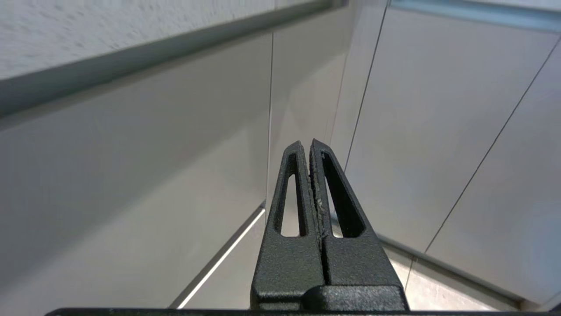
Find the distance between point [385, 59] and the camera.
0.671m

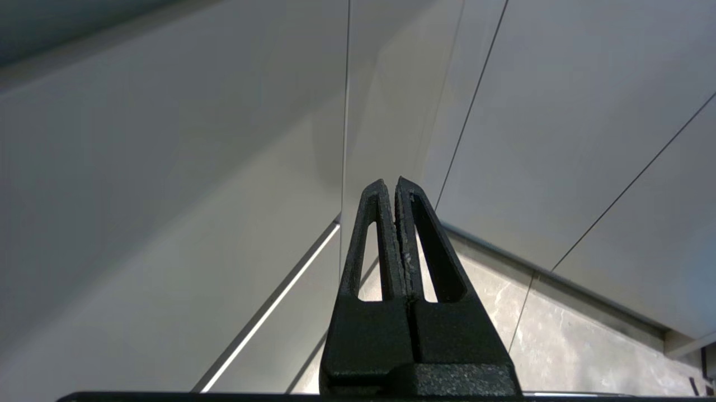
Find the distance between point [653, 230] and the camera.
0.689m

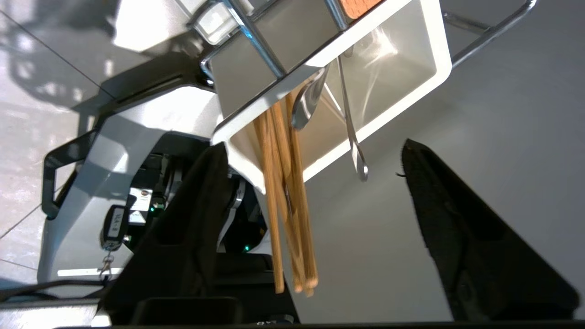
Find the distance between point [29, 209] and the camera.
0.779m

